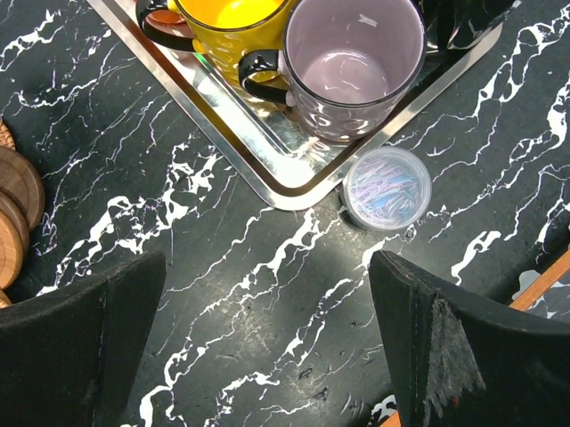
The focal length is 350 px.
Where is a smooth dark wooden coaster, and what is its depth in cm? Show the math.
Location: (20, 181)
Edge pixels: (8, 194), (37, 172)
Span in pixels = sqrt((37 - 8)^2 + (194 - 172)^2) = 36 px
True span ≈ 3.3 cm
Depth = focal length * true span / span in pixels = 350 * 3.3 / 36 = 32.1 cm
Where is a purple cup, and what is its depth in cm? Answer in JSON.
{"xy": [349, 61], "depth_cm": 29.3}
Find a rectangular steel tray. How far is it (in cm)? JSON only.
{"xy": [291, 168], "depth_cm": 30.4}
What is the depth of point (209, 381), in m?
0.296
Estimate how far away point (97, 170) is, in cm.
31.8
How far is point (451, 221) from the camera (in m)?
0.290
